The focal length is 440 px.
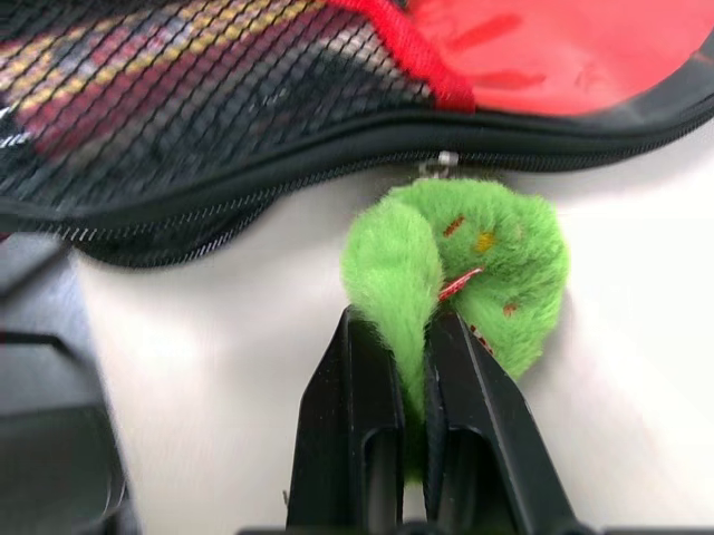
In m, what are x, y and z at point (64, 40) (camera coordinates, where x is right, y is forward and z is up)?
(-0.075, 0.115, 0.059)

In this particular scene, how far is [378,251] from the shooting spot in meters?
0.081

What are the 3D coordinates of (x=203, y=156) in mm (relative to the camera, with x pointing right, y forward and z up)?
(-36, 109, 27)

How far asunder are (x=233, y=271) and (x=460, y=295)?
6.5cm

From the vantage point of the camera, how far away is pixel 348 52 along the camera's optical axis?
12.0 centimetres

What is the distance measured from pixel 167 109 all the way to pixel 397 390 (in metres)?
0.091

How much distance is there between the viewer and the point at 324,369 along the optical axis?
71mm

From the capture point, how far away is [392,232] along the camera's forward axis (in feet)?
0.270

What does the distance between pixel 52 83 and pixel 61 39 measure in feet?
0.045

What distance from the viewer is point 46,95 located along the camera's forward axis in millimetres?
109

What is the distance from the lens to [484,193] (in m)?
0.096

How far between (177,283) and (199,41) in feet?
0.218

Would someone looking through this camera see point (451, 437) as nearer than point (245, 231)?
Yes

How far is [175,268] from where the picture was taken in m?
0.127

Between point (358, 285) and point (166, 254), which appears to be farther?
point (166, 254)

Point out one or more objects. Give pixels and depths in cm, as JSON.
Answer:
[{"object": "green fuzzy tuft", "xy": [474, 262], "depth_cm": 9.8}]

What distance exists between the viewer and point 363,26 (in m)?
0.124
